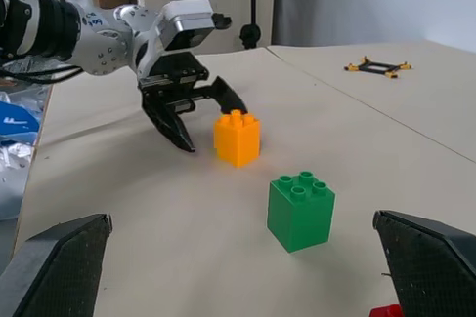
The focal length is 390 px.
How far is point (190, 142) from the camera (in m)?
0.378
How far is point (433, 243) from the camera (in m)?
0.078
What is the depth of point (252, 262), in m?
0.249
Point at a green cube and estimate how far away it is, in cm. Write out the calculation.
Position in the image: (301, 210)
Opposite edges: (301, 172), (301, 249)
Apparent size = 249 - 172 = 77 px
Actual size ≈ 5.2 cm
Depth = focal length × actual size / apparent size = 390 × 5.2 / 77 = 26.3 cm
